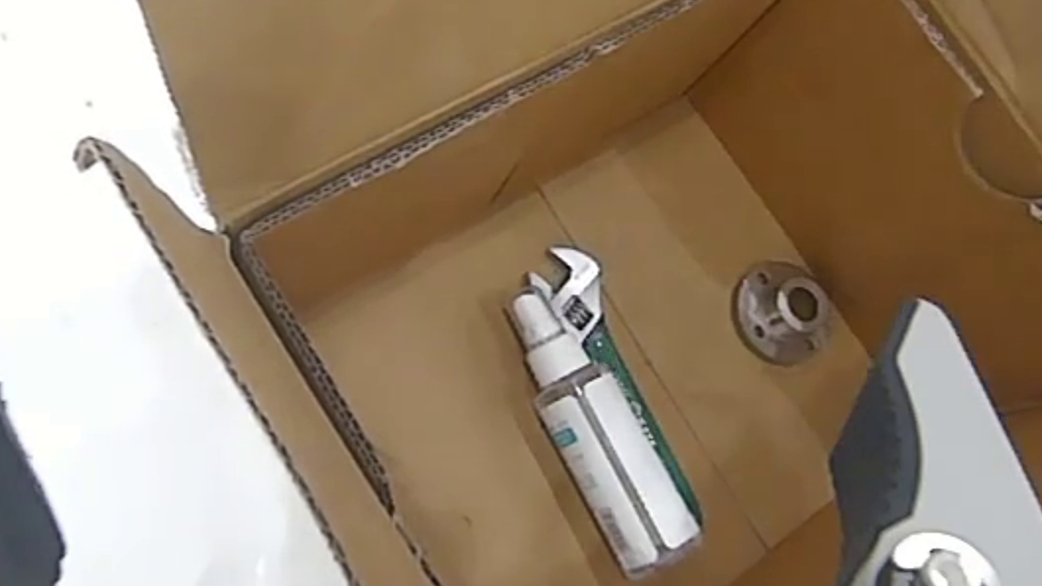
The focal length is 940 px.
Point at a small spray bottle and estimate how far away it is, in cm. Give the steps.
Pixel: (584, 410)
Edge pixels: (517, 295), (669, 561)
Size in pixels = √((669 − 517)² + (561 − 295)²) = 306 px
Actual size ≈ 13.9 cm
Depth = focal length × actual size / size in pixels = 940 × 13.9 / 306 = 42.7 cm
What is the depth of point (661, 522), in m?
0.419
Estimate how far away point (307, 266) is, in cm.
37.8
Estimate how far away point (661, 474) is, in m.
0.428
